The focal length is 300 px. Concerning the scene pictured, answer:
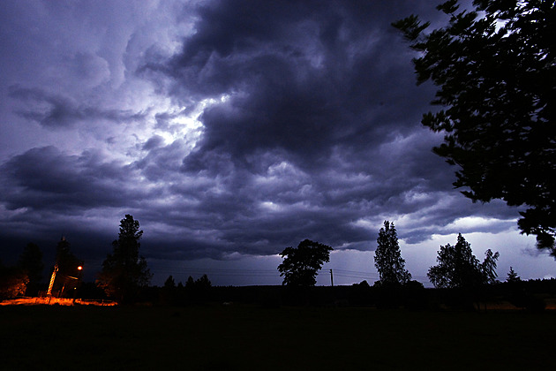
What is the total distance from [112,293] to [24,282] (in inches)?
531

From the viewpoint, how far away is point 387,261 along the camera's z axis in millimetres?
67125

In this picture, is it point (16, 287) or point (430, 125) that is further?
point (16, 287)

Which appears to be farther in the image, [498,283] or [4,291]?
[498,283]

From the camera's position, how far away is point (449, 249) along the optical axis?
233 feet

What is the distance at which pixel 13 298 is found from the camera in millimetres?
45656

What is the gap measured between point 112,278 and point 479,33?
6583 cm

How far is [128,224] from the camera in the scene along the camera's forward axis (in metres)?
61.7

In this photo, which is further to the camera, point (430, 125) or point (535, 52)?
point (430, 125)

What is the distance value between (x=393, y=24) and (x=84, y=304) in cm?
5482

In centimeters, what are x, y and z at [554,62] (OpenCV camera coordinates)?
(441, -196, 486)

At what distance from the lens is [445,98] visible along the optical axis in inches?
231

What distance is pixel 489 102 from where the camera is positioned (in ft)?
17.2

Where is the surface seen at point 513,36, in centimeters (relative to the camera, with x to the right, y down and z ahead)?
(374, -237, 485)

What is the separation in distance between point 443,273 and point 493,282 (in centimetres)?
946

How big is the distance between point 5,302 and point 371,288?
203ft

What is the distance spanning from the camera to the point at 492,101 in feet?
17.1

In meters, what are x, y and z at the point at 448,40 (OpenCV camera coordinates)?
(2.92, -2.48, 5.21)

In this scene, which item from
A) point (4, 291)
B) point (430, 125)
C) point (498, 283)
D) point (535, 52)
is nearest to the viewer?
point (535, 52)

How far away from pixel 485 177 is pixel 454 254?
75347 mm

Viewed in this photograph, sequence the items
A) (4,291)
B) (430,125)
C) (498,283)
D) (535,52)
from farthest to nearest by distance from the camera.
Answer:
(498,283) > (4,291) > (430,125) > (535,52)

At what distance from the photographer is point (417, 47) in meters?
5.57

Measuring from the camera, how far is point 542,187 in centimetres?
509
